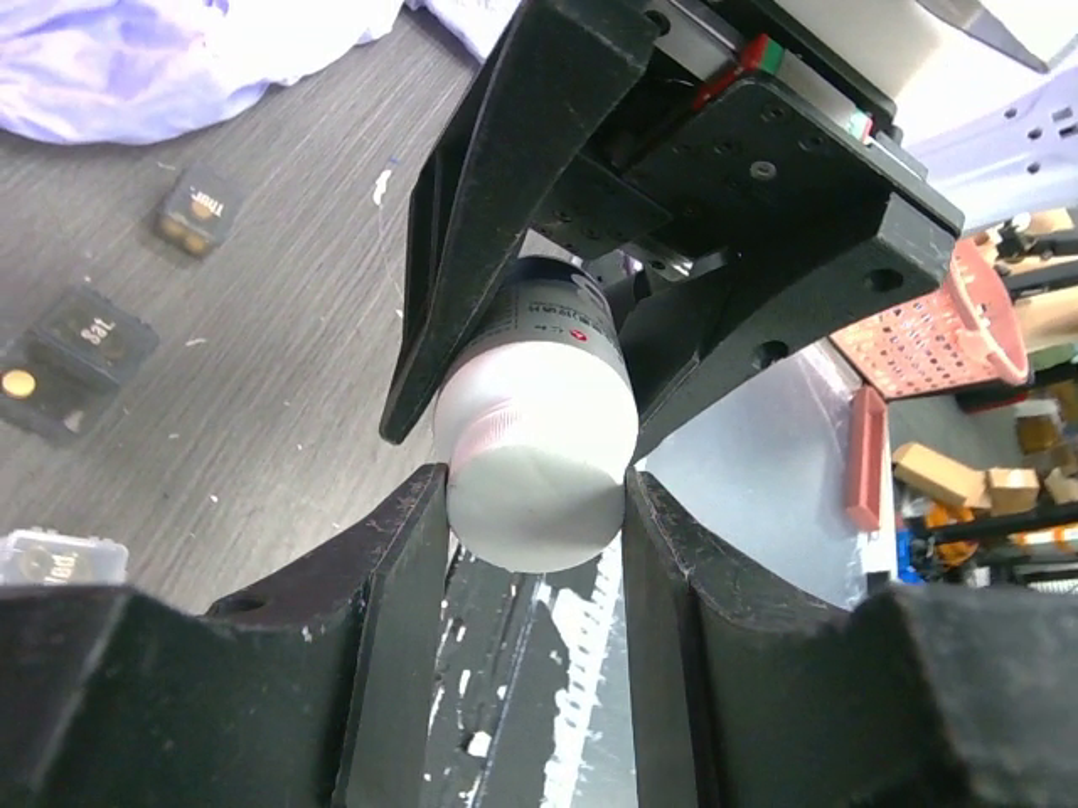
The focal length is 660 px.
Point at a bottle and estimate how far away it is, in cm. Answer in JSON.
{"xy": [536, 421], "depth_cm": 13.4}
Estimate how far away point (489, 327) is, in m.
0.161
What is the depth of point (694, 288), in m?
0.185
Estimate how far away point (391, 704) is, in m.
0.080
